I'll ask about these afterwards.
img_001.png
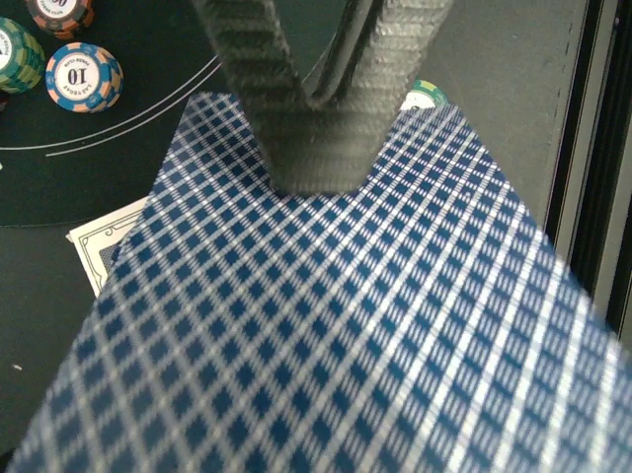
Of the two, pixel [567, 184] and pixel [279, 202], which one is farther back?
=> pixel [567, 184]
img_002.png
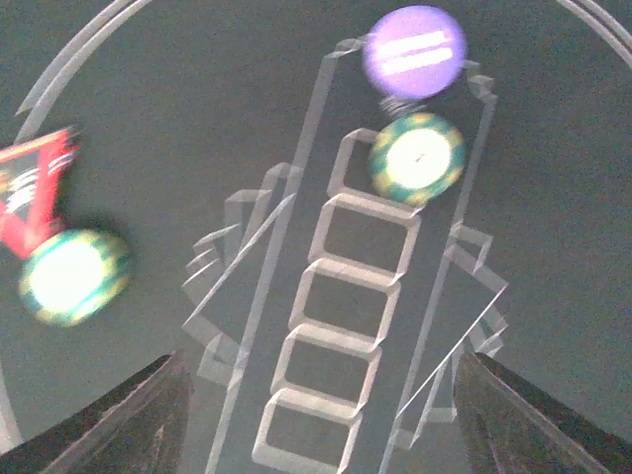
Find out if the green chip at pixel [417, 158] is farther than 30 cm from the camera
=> no
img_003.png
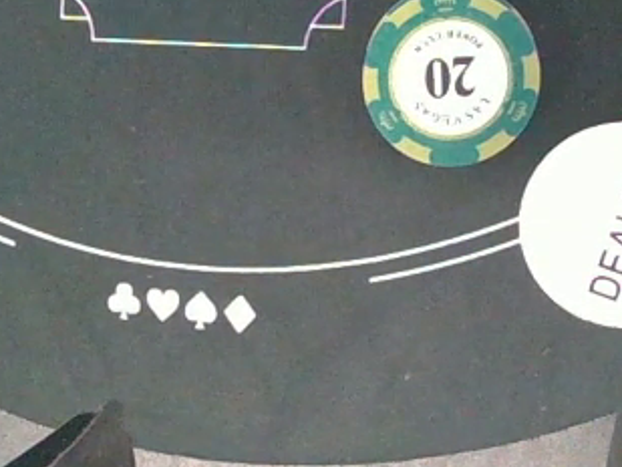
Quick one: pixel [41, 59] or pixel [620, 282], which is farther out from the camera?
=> pixel [41, 59]
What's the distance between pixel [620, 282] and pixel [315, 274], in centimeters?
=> 7.4 cm
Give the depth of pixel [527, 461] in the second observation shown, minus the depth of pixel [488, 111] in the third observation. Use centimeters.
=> -10.9 cm
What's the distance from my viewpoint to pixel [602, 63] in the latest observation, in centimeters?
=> 17.9 cm
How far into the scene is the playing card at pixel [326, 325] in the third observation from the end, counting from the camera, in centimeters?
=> 4.9 cm
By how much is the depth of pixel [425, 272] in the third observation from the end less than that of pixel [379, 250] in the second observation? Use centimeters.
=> 14.5 cm
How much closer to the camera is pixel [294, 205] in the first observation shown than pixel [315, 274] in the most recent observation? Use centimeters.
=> 13.4 cm
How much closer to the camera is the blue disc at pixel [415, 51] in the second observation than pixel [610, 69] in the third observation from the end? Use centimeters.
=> 3.1 cm
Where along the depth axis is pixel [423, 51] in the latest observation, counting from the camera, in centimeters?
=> 17.5 cm
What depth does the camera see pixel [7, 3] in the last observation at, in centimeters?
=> 21.4 cm
